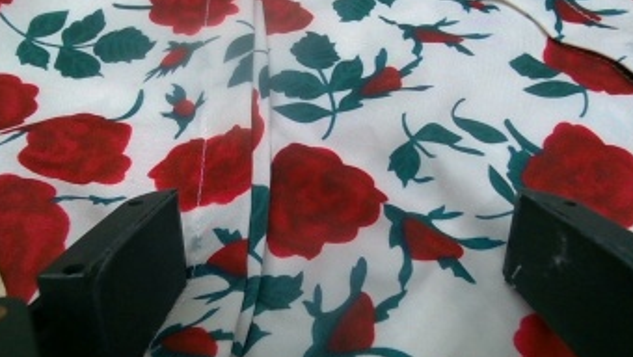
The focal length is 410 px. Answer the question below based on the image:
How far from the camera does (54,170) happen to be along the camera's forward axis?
0.332 feet

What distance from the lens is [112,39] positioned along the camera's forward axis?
144 millimetres

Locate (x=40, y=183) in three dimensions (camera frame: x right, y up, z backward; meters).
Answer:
(-0.069, -0.001, -0.098)

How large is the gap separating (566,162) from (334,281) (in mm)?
72

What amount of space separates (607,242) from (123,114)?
0.392 feet

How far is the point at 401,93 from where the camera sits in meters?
0.127

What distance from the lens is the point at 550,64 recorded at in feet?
0.471

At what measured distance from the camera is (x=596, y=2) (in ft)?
0.529

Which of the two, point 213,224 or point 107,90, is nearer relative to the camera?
point 213,224

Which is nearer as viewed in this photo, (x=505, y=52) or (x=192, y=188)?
(x=192, y=188)

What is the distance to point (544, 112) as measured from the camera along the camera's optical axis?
12.6 centimetres

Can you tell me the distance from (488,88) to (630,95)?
0.053m

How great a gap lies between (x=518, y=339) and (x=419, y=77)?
0.085m

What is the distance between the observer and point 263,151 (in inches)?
4.12

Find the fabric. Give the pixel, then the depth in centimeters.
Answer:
(330, 105), 13.3 centimeters

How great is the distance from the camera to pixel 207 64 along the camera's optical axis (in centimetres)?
13.9

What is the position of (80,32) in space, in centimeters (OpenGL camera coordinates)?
(-8.5, 5.3, -14.4)

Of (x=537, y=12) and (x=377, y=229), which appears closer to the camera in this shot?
(x=377, y=229)
